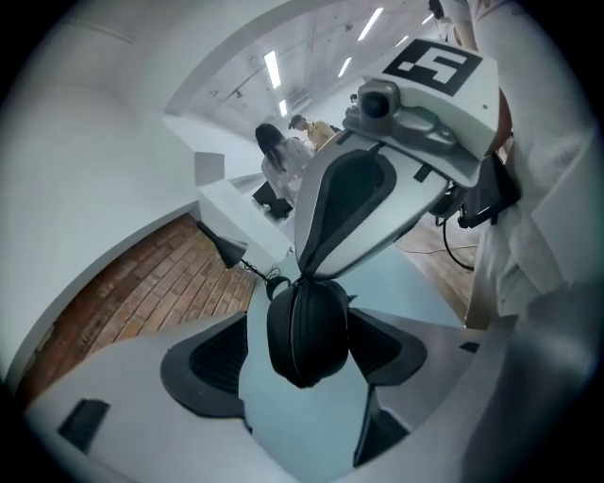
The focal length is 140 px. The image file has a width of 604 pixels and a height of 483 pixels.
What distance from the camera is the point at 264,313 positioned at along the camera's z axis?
2.122ft

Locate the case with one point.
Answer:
[304, 329]

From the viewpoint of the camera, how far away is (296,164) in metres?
0.999

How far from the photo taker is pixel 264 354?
444 millimetres

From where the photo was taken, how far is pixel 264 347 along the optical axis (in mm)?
471
